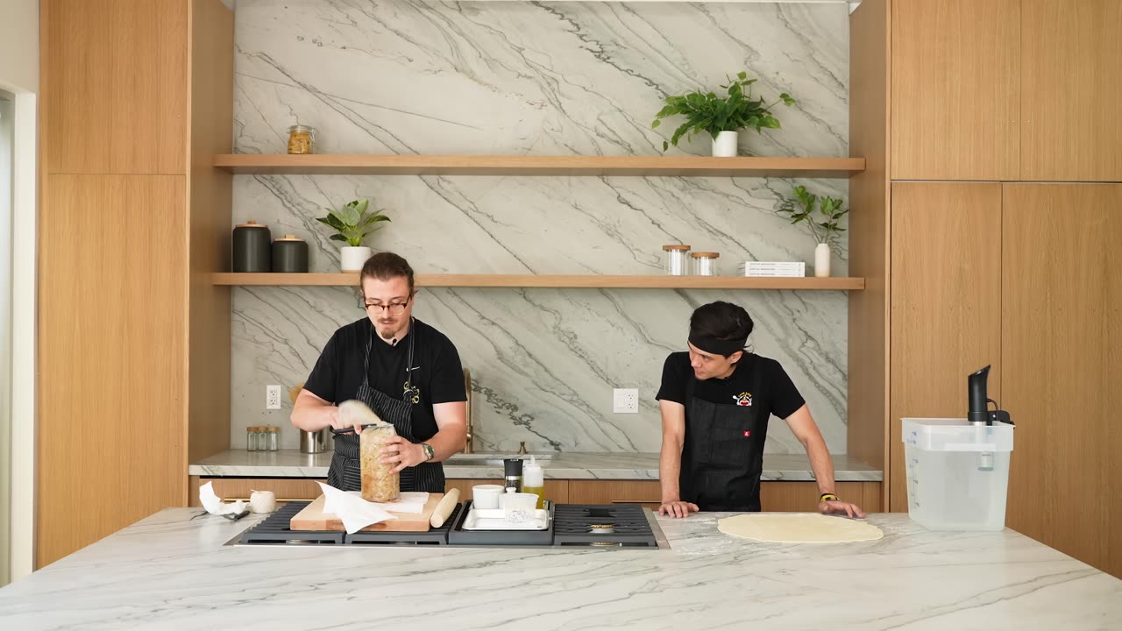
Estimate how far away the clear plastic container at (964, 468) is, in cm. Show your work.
Edge pixels: (905, 474), (1009, 474)
True size: about 26.1 cm
Size in the image = 1009 - 905 = 104 px
Focal length: about 910 px
Depth = focal length * true size / size in the image = 910 * 26.1 / 104 = 228.4 cm
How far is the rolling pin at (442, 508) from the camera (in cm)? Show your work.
Edge pixels: (457, 488), (432, 527)
True size: about 11.3 cm
Size in the image = sqrt((457 - 432)^2 + (527 - 488)^2) = 46 px
Depth = focal length * true size / size in the image = 910 * 11.3 / 46 = 223.5 cm
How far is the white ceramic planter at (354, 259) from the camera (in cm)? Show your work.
Edge pixels: (340, 255), (372, 255)
True size: about 13.6 cm
Size in the image = 372 - 340 = 32 px
Depth = focal length * true size / size in the image = 910 * 13.6 / 32 = 386.8 cm
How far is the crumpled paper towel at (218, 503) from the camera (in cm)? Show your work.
Edge pixels: (199, 486), (242, 512)
True size: about 12.9 cm
Size in the image = sqrt((242 - 199)^2 + (512 - 486)^2) = 50 px
Depth = focal length * true size / size in the image = 910 * 12.9 / 50 = 234.8 cm
